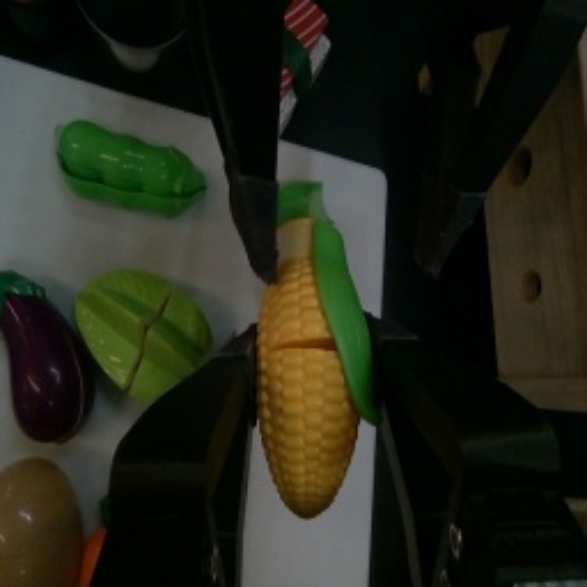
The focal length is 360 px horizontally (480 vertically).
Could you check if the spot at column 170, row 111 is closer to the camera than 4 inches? nope
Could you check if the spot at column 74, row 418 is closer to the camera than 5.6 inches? nope
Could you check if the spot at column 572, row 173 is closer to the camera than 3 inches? nope
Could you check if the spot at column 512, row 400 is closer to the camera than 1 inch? nope
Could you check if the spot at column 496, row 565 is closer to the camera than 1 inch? nope
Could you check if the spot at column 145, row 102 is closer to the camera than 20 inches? yep
